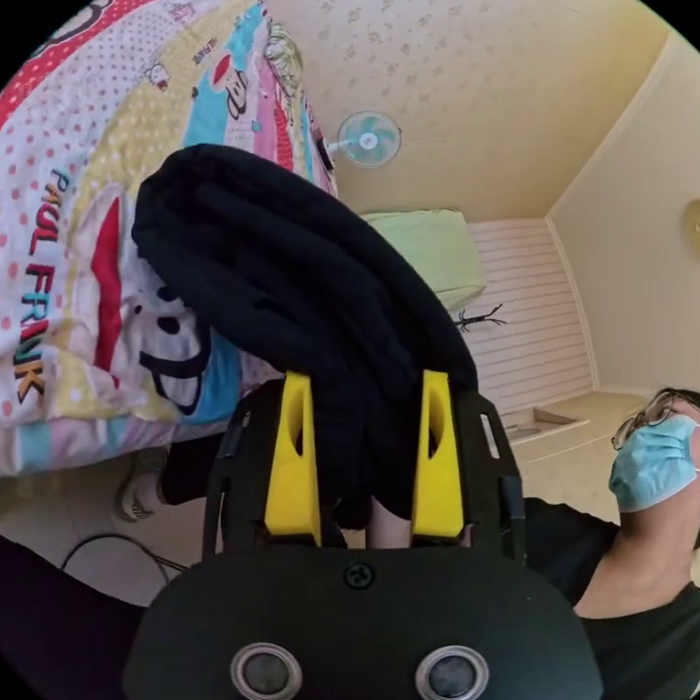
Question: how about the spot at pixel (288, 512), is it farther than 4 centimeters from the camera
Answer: yes

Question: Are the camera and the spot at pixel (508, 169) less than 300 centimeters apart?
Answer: yes

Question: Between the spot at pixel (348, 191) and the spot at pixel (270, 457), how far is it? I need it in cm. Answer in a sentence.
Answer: Measured point to point, the spot at pixel (270, 457) and the spot at pixel (348, 191) are 216.8 centimeters apart.

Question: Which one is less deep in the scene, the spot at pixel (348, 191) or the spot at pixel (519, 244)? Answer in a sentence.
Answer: Between the spot at pixel (348, 191) and the spot at pixel (519, 244), the one that comes first in depth is the spot at pixel (348, 191).

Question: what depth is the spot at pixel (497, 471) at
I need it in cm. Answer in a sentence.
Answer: From where the picture was taken, the spot at pixel (497, 471) is about 6.7 centimeters away.

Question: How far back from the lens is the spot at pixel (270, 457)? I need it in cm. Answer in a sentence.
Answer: The picture puts the spot at pixel (270, 457) at a depth of 7.6 centimeters.

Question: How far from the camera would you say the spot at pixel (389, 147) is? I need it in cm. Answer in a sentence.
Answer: Looking through the camera, the spot at pixel (389, 147) is about 115.2 centimeters away.

